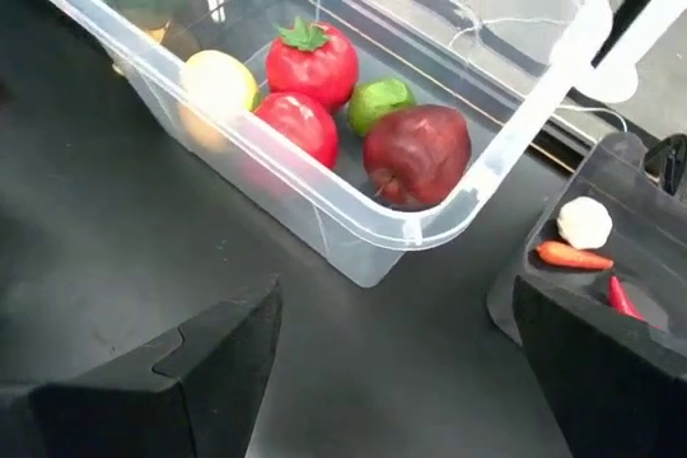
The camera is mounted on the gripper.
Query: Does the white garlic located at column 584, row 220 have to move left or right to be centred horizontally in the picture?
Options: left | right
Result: left
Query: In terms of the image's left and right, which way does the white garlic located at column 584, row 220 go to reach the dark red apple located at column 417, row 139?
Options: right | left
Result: left
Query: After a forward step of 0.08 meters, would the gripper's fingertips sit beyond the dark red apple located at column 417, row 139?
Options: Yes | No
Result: No
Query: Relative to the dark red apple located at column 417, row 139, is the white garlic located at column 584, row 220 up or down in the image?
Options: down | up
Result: down
